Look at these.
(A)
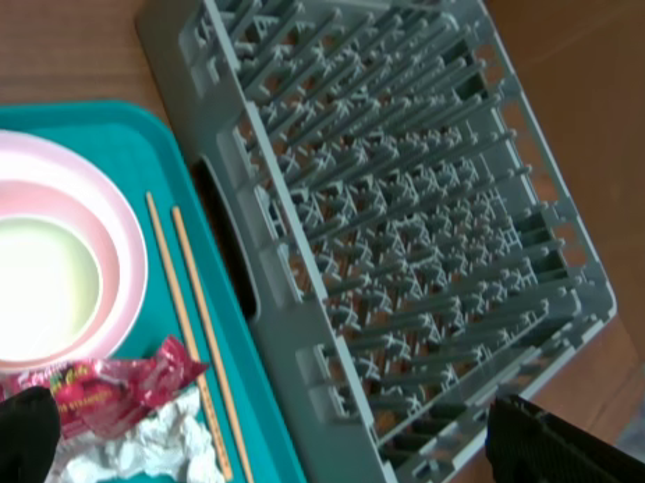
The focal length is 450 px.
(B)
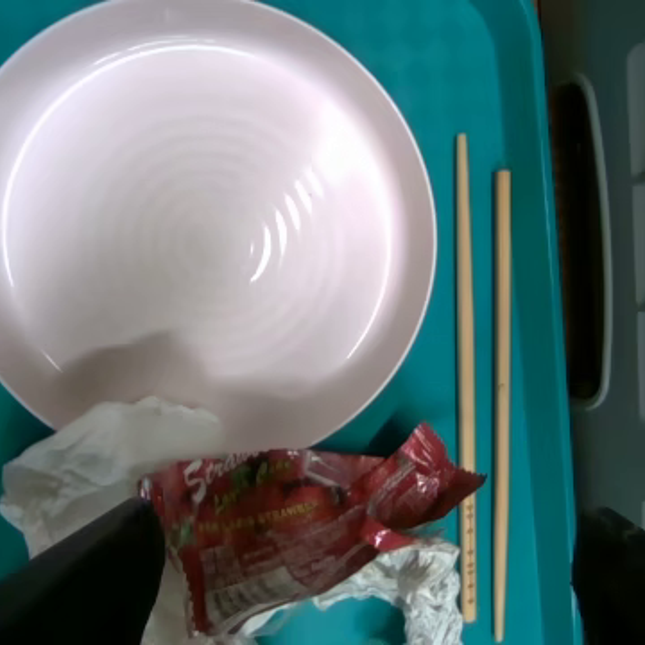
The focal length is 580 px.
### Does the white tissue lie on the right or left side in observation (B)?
left

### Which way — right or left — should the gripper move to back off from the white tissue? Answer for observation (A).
right

